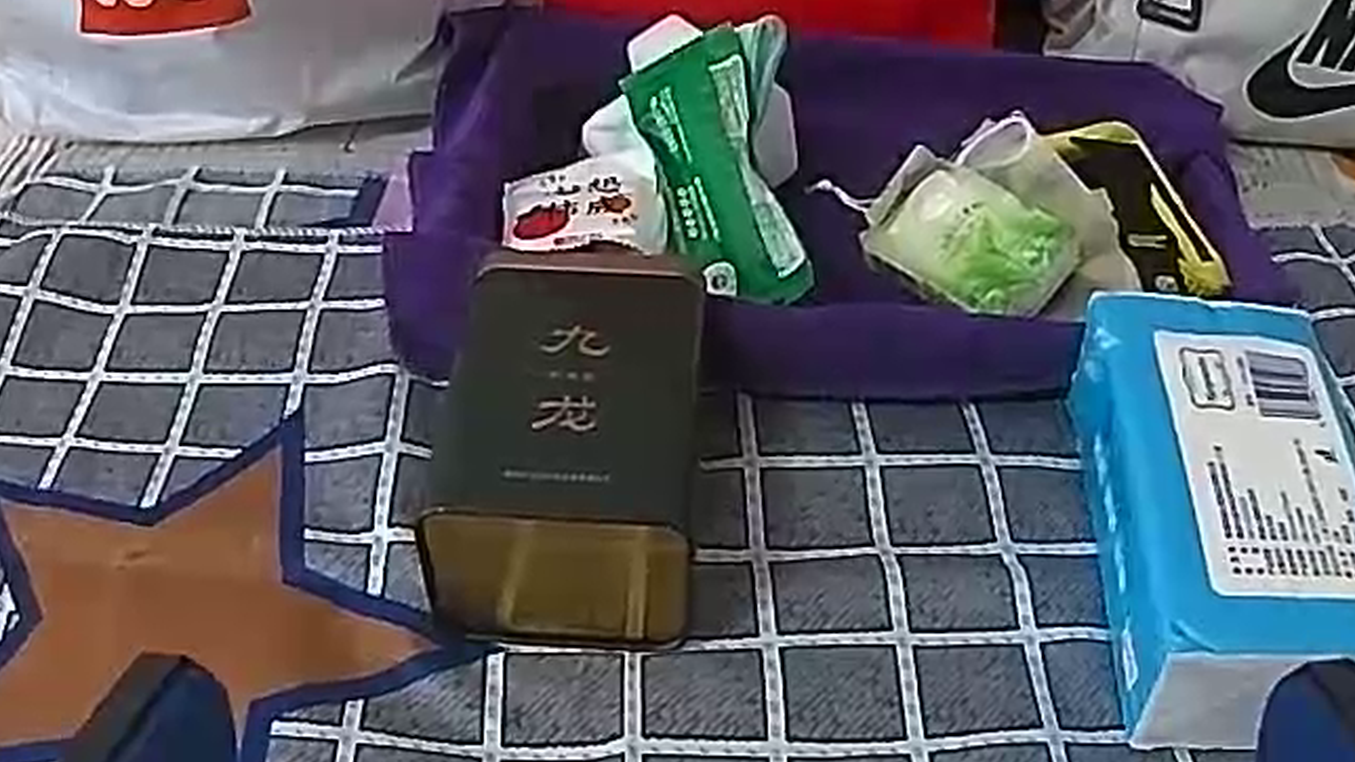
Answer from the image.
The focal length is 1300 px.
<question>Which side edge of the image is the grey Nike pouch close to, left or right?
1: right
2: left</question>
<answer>1</answer>
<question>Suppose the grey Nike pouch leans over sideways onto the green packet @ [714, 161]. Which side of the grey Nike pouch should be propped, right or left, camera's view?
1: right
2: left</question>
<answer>2</answer>
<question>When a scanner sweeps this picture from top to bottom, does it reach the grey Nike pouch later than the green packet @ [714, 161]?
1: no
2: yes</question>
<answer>1</answer>
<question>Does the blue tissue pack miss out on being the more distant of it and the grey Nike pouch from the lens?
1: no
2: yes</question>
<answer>2</answer>
